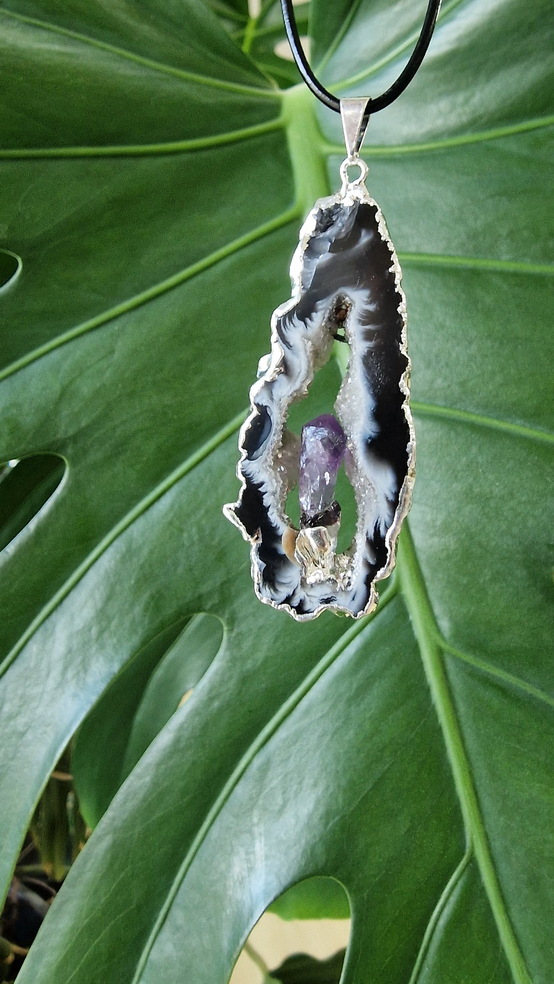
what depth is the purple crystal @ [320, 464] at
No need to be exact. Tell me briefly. Its depth is about 6 inches.
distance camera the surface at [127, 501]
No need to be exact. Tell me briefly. It's about 6 inches away.
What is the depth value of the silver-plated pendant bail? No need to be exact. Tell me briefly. 6 inches from the camera.
